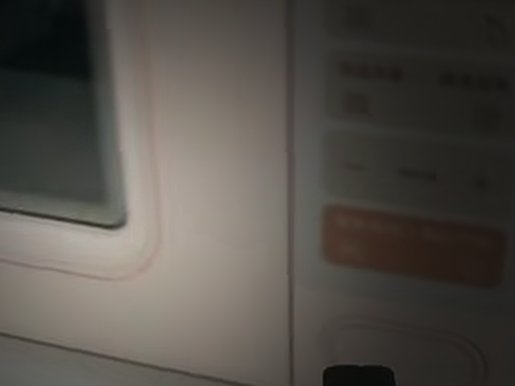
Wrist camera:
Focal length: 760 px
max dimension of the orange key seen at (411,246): 2.3in
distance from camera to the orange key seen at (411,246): 9.5in
